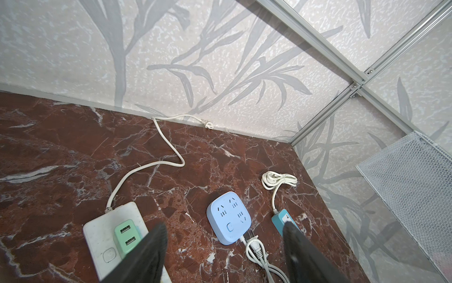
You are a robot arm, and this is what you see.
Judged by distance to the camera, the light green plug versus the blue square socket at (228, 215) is closer.
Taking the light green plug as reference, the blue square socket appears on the right side in the photo.
